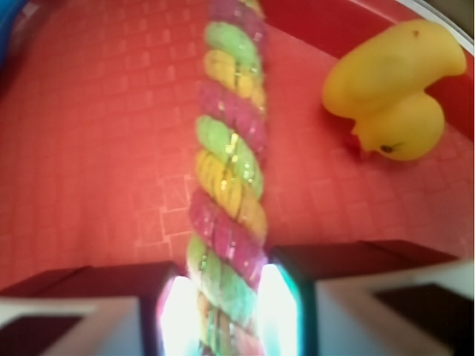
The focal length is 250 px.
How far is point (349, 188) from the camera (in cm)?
7.0
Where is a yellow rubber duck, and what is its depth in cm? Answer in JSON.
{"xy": [393, 89], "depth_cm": 5.2}
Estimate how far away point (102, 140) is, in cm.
7.7
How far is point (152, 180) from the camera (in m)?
0.074
